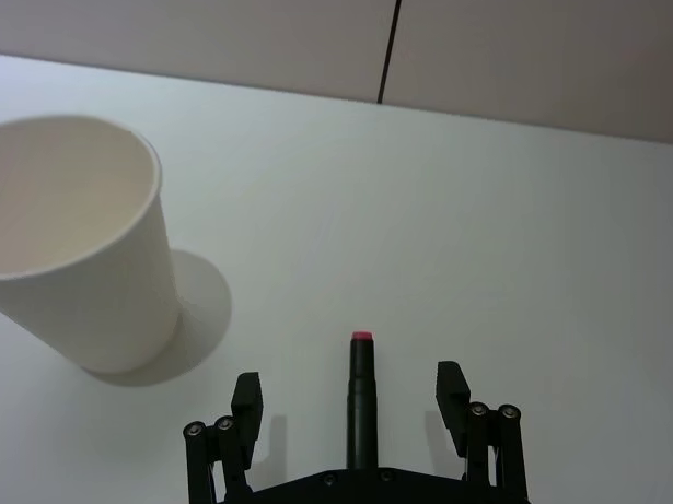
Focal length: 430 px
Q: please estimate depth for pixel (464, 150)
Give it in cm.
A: 39.0 centimetres
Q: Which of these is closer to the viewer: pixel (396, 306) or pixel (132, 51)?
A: Pixel (396, 306)
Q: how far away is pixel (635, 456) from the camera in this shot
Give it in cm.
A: 24.4 centimetres
